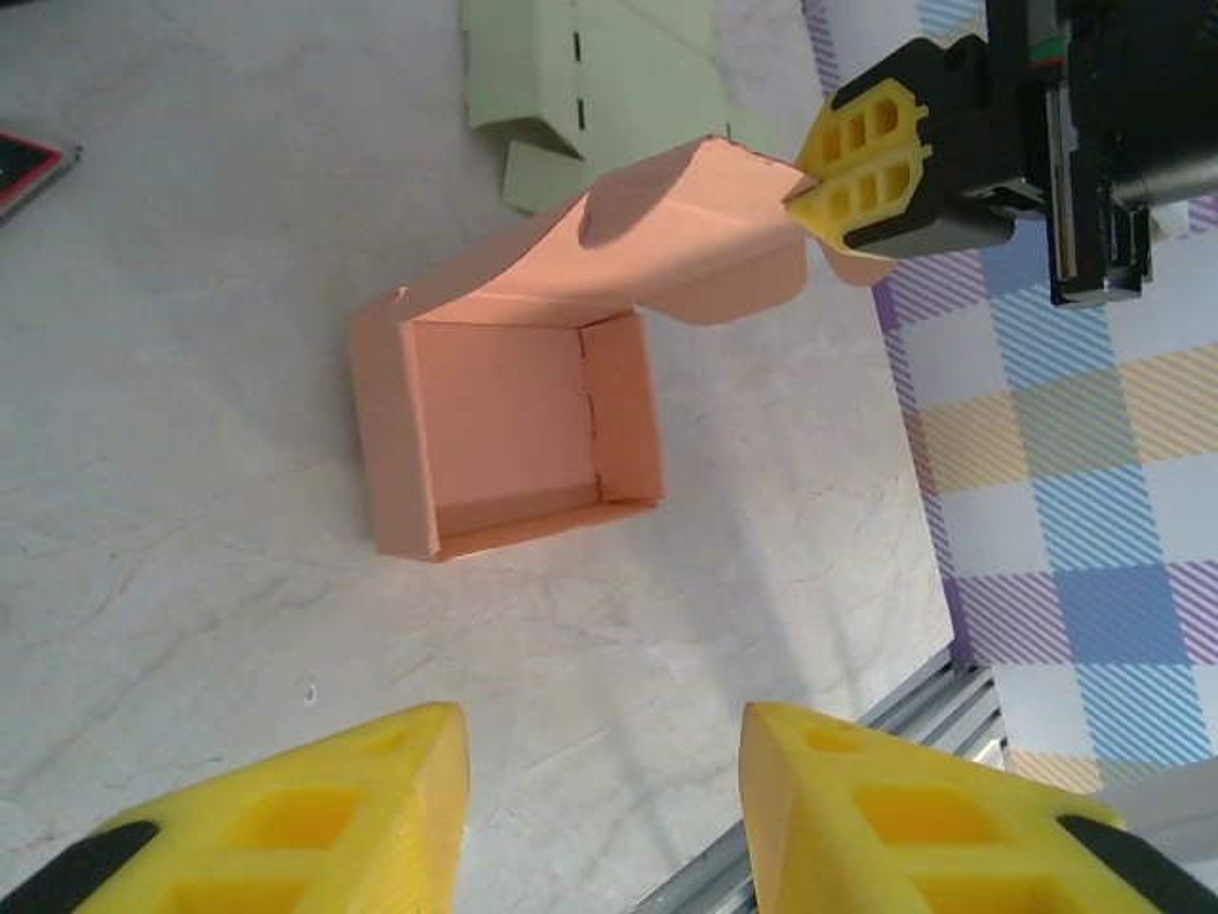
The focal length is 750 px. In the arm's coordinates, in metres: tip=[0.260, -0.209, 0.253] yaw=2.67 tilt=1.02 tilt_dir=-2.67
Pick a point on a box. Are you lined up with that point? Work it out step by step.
Box: at (509, 429)
Where the gripper would land if lowered vertically: (131, 715)
Offset right in the picture ~ 0.145 m
Offset up in the picture ~ 0.134 m
Picture right, in the arm's axes = (cos(yaw), sin(yaw)) = (cos(2.67), sin(2.67)) = (-0.891, 0.454)
Picture up, in the arm's axes = (-sin(yaw), cos(yaw)) = (-0.454, -0.891)
Move = offset right * picture right + offset up * picture up = 0.145 * (-0.891, 0.454) + 0.134 * (-0.454, -0.891) = (-0.190, -0.054) m
New position = tip + move = (0.260, -0.209) + (-0.190, -0.054) = (0.070, -0.263) m
Length of the move = sqrt((-0.190)**2 + (-0.054)**2) = 0.198 m
Lined up (within 0.02 m)? 0.198 >= 0.02, so no
